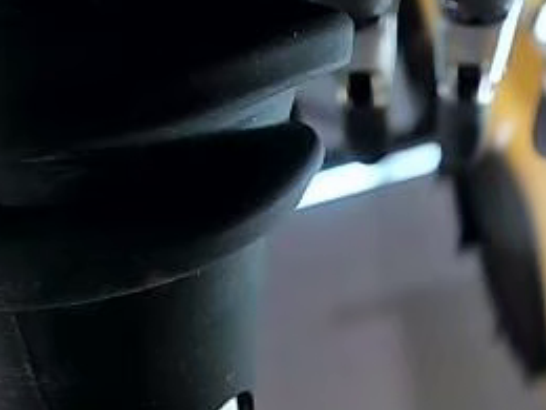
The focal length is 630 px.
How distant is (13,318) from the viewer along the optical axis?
69 millimetres

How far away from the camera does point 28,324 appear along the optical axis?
0.070 meters

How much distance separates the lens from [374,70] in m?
0.171

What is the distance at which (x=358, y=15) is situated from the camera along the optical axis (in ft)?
0.515

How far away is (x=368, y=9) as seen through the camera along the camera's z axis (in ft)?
0.501

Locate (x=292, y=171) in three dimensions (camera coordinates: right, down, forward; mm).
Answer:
(2, -4, 71)

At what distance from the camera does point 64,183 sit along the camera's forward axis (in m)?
0.062

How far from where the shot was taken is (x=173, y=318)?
7.3 centimetres

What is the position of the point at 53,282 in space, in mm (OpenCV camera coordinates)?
(-20, 7, 63)

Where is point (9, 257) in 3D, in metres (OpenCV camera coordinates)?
(-0.023, 0.005, 0.062)

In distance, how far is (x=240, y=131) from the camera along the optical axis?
67mm

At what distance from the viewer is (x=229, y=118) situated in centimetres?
6.4
